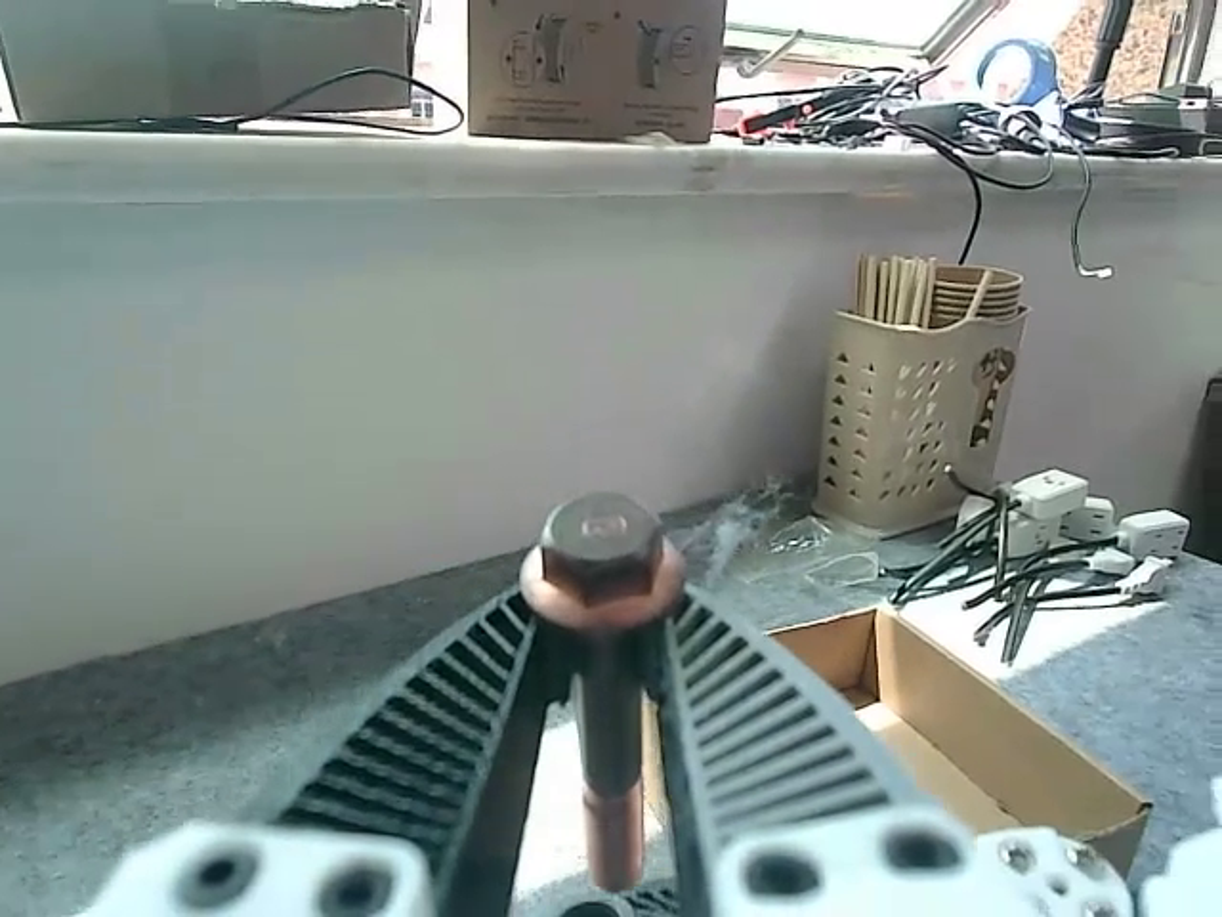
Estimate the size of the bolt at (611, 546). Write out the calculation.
Actual size ≈ 1.6 cm
Edges: (542, 555), (662, 541)
Size in the image = √((662 − 542)² + (555 − 541)²) = 121 px
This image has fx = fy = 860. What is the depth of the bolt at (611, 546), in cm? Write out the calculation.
Depth = focal length × actual size / size in the image = 860 × 1.6 / 121 = 11.4 cm
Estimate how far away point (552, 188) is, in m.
0.51
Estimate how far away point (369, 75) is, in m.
0.46
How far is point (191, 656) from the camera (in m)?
0.47
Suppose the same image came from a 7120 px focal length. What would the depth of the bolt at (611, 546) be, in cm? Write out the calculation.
Depth = focal length × actual size / size in the image = 7120 × 1.6 / 121 = 94.1 cm
